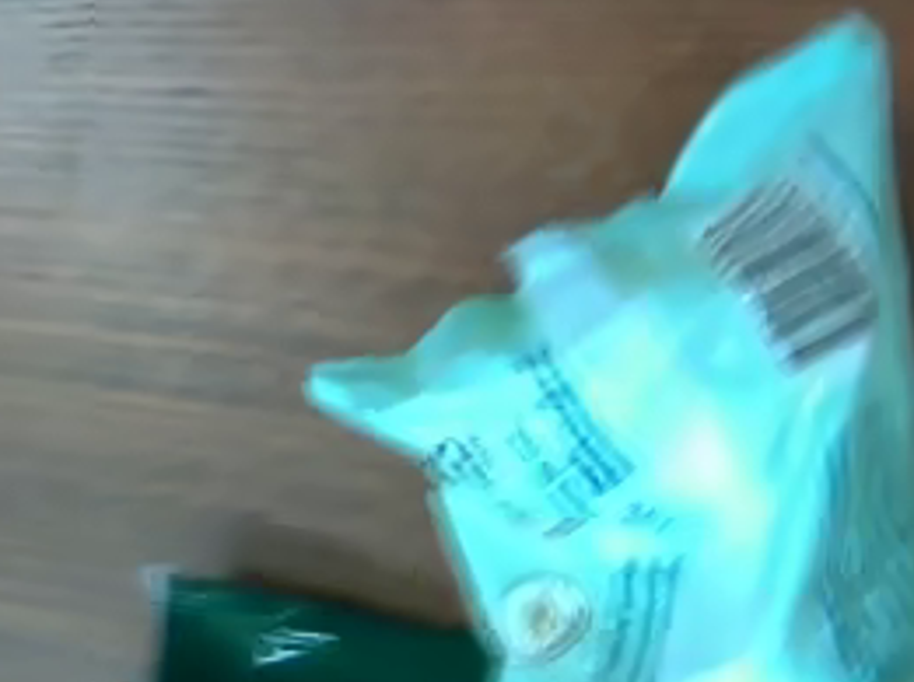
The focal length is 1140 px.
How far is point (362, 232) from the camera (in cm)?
18.5
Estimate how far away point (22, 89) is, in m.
0.20
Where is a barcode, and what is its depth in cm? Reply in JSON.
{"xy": [782, 250], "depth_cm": 13.3}
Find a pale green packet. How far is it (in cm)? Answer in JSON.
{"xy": [656, 410], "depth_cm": 13.5}
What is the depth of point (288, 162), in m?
0.19
